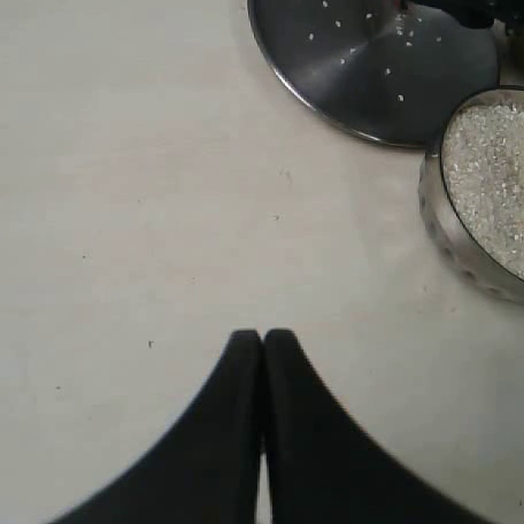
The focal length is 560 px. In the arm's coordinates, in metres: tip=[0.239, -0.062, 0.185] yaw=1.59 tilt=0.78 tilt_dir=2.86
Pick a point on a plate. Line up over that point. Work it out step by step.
Plate: pixel (372, 64)
Spot straight below the gripper: (151, 415)
Error right in the image ≈ 0.148 m
Error up in the image ≈ 0.252 m
Image right, in the arm's axes = (cos(yaw), sin(yaw)) = (cos(1.59), sin(1.59)) = (-0.019, 1.000)
Image up, in the arm's axes = (-sin(yaw), cos(yaw)) = (-1.000, -0.019)
Move = error right × image right + error up × image up = 0.148 × (-0.019, 1.000) + 0.252 × (-1.000, -0.019) = (-0.255, 0.143) m
Goal = tip + move = (0.239, -0.062) + (-0.255, 0.143) = (-0.016, 0.081) m
Distance to move = √((-0.255)² + 0.143²) = 0.292 m
Already lined up (within 0.02 m)? 0.292 ≥ 0.02, so no
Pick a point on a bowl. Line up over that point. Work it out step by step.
Bowl: pixel (441, 225)
Spot straight below the gripper: (151, 415)
Error right in the image ≈ 0.153 m
Error up in the image ≈ 0.104 m
Image right, in the arm's axes = (cos(yaw), sin(yaw)) = (cos(1.59), sin(1.59)) = (-0.019, 1.000)
Image up, in the arm's axes = (-sin(yaw), cos(yaw)) = (-1.000, -0.019)
Move = error right × image right + error up × image up = 0.153 × (-0.019, 1.000) + 0.104 × (-1.000, -0.019) = (-0.107, 0.151) m
Goal = tip + move = (0.239, -0.062) + (-0.107, 0.151) = (0.132, 0.089) m
Distance to move = √((-0.107)² + 0.151²) = 0.185 m
Already lined up (within 0.02 m)? 0.185 ≥ 0.02, so no
